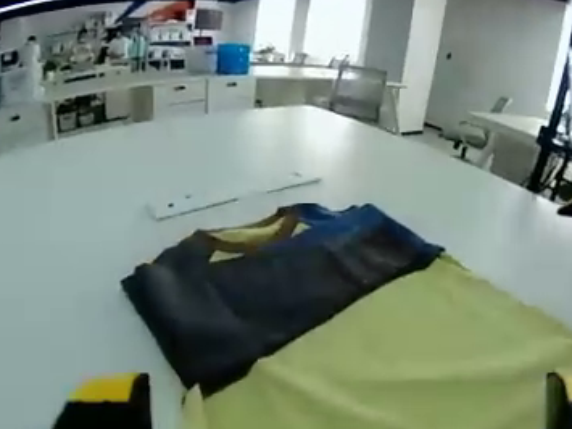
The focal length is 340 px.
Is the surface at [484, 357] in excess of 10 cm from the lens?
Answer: yes
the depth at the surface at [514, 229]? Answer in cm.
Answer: 46.5 cm
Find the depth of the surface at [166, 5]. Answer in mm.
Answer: 5746 mm
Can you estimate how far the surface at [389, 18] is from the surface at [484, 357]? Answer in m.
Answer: 4.607 m
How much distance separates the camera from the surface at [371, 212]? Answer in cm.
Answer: 46.1 cm
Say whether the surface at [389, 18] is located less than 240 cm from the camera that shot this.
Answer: no
